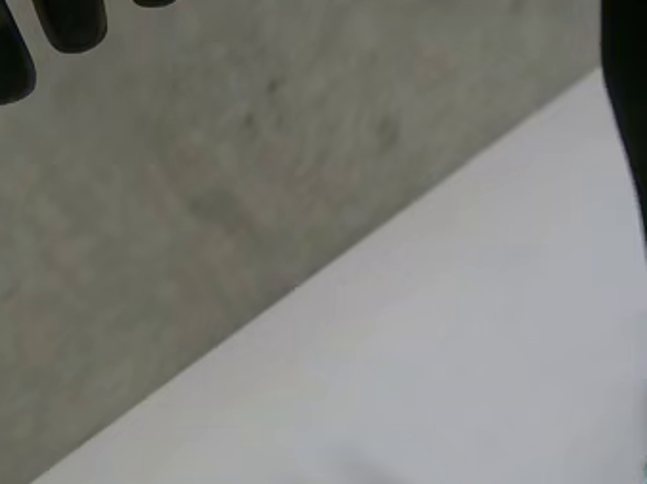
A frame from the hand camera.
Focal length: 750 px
The depth of point 487,67 is 0.771 m.
The actual distance between point 399,286 and point 182,180 is close to 0.224 m.
The vector from point 485,140 to point 487,67 has a length of 0.073 m.
Measured in 3D, the distance from point 460,326 to point 523,343 is 0.060 m.
Checking point 523,343 against point 399,286, the farther from the camera turns out to be point 399,286.
The image puts point 182,180 at a depth of 0.657 m.
In camera coordinates, point 460,326 has a depth of 0.438 m.
